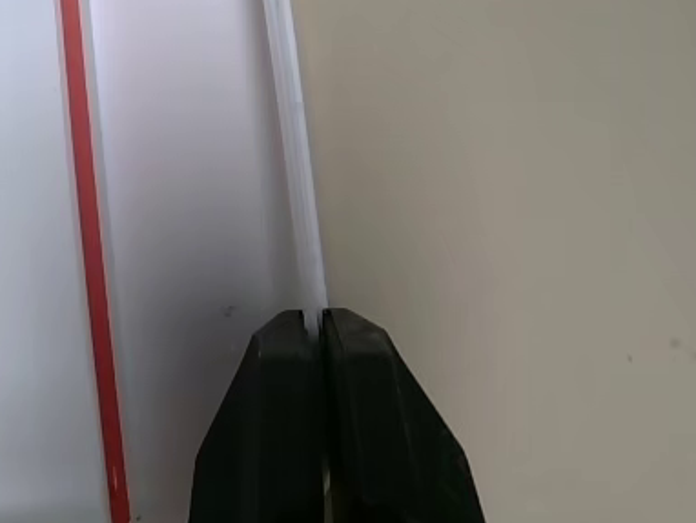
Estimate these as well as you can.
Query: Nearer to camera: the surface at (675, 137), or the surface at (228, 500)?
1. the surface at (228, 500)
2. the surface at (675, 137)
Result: 1. the surface at (228, 500)
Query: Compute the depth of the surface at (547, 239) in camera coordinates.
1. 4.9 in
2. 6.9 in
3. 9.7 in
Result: 1. 4.9 in
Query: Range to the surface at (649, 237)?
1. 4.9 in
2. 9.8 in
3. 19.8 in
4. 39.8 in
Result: 1. 4.9 in
